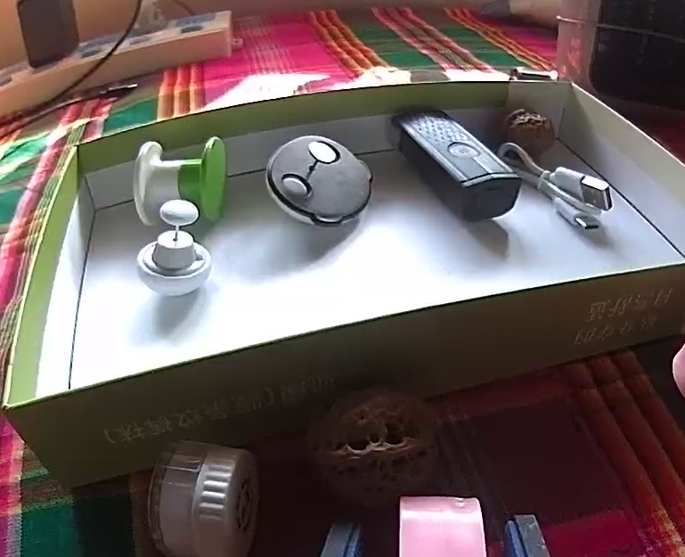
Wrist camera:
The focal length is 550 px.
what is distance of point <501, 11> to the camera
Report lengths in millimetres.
499
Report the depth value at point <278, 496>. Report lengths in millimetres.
131
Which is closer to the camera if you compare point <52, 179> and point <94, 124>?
point <52, 179>
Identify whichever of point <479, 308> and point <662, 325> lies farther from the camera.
point <662, 325>
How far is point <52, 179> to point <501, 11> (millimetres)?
441
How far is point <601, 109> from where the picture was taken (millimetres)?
239
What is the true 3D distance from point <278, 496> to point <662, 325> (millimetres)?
133
